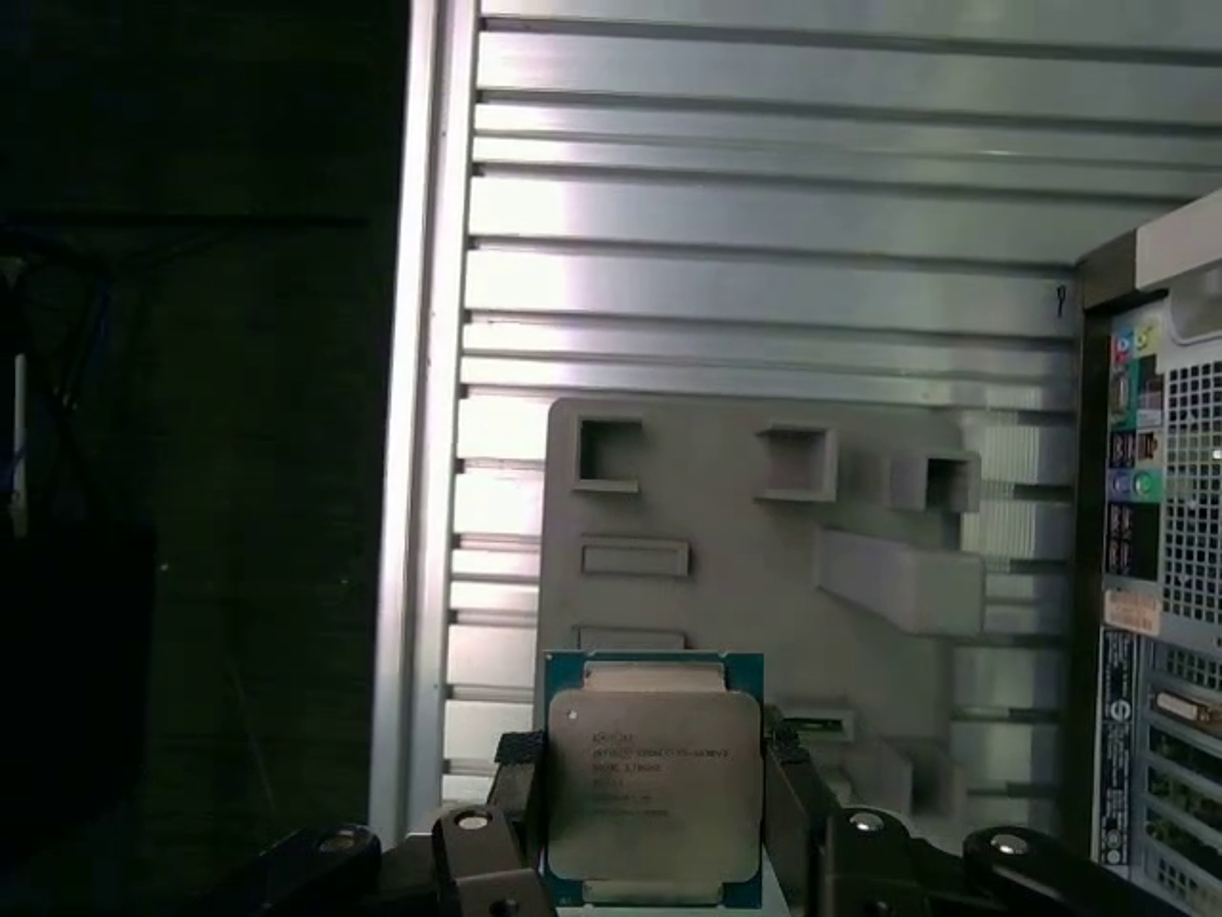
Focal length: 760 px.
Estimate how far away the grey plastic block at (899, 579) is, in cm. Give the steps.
Real size ≈ 2.9 cm
Edge pixels: (892, 624), (906, 545)
Size in pixels = sqrt((906 - 892)^2 + (624 - 545)^2) = 80 px
Depth = focal length * real size / size in pixels = 760 * 2.9 / 80 = 27.6 cm
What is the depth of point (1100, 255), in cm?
37.4
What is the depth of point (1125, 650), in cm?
38.1
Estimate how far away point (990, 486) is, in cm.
40.1
